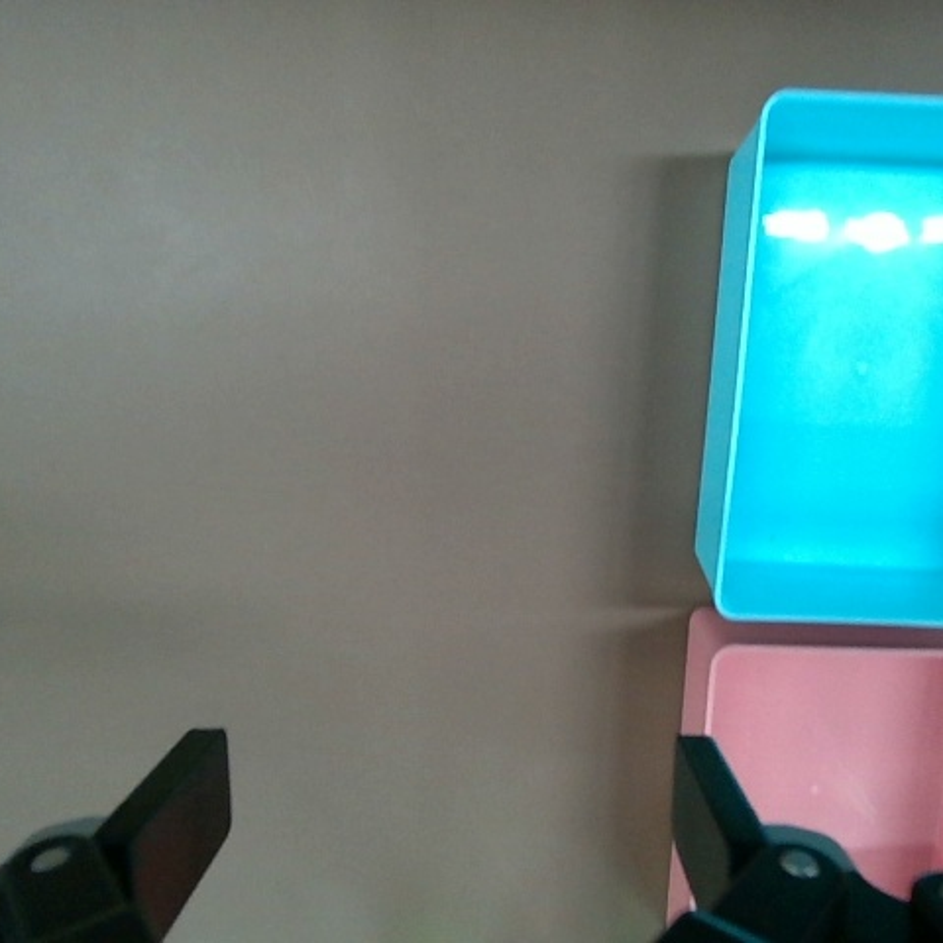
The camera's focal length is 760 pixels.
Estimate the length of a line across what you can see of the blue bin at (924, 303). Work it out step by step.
True size: about 32.5 cm
Edge pixels: (905, 623), (930, 97)
Apparent size = sqrt((930 - 905)^2 + (623 - 97)^2) = 527 px
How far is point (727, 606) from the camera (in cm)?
50.5
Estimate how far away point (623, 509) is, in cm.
57.8
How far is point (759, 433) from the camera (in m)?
0.57
